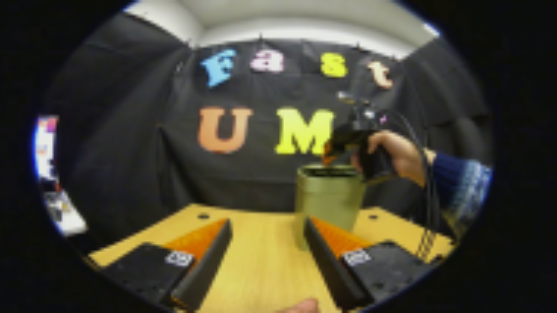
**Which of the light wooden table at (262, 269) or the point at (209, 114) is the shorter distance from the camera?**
The light wooden table at (262, 269).

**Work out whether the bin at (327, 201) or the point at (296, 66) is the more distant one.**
The point at (296, 66).

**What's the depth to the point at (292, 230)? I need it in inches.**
~22.4in.

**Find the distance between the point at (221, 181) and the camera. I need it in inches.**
~31.9in.

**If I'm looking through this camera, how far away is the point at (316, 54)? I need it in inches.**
~35.8in.

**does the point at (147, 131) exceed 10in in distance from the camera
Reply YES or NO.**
YES.

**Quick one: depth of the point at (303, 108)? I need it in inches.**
~36.2in.

